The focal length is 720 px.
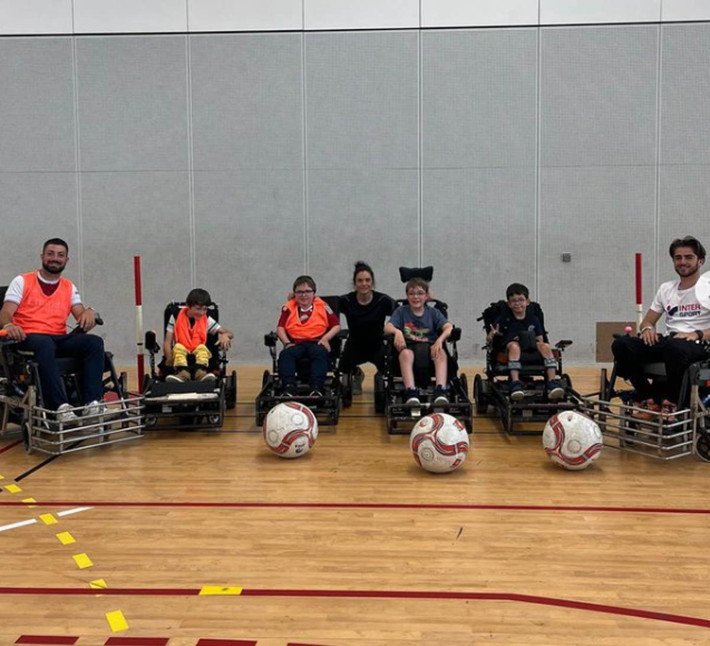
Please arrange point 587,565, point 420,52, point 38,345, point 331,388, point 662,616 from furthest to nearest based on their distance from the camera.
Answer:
point 420,52 > point 331,388 > point 38,345 > point 587,565 > point 662,616

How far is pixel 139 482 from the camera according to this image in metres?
4.01

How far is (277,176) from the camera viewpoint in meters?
8.63

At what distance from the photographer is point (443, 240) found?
8633 millimetres

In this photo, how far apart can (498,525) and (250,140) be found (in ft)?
21.2

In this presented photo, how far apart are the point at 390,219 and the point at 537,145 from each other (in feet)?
6.32

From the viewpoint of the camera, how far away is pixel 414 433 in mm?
4117

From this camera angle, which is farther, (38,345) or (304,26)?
(304,26)

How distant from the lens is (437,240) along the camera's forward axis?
28.3 ft

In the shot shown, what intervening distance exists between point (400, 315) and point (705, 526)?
2915mm

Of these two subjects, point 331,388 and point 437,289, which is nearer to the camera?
point 331,388

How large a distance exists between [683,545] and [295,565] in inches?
64.2

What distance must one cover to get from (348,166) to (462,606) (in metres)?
6.77

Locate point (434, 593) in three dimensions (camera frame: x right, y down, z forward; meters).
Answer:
(0.29, 0.97, 2.58)

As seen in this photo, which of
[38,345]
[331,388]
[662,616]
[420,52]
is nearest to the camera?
[662,616]

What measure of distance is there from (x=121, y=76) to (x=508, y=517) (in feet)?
24.2

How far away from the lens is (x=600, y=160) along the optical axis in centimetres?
845

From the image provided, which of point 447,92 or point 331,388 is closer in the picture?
point 331,388

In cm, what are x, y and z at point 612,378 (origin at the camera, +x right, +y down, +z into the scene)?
(176, 38, 491)

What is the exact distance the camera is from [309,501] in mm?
3662

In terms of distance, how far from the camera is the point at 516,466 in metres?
4.33

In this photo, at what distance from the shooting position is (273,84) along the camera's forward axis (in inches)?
337

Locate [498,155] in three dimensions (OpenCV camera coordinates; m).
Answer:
(1.70, -1.99, 8.52)
